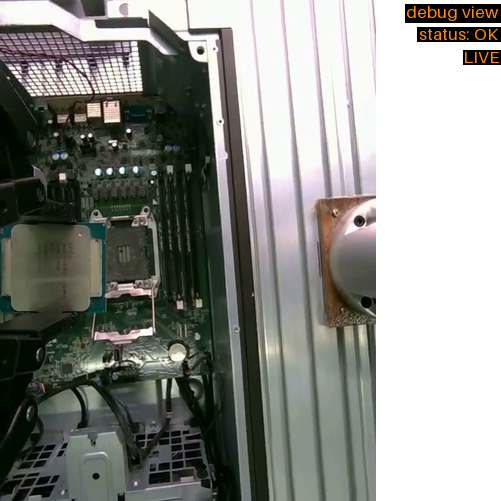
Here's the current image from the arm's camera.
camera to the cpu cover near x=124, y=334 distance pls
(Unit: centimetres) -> 34.5 centimeters
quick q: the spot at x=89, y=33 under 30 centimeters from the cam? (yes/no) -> Yes
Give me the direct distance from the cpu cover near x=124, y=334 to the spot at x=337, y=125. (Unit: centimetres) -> 36.1 centimeters
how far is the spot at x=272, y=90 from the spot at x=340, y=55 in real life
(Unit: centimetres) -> 10.0 centimeters
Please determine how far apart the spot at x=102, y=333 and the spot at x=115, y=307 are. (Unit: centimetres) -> 3.2 centimeters
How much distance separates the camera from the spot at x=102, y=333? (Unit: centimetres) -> 34.2 centimeters
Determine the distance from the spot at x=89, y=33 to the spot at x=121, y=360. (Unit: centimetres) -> 30.3 centimeters
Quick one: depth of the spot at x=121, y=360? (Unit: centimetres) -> 34.3 centimeters
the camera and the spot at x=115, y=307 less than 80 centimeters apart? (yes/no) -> Yes
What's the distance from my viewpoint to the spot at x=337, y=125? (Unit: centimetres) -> 38.6 centimeters
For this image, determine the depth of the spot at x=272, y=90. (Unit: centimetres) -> 38.0 centimeters
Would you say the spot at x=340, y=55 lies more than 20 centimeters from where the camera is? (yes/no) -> Yes
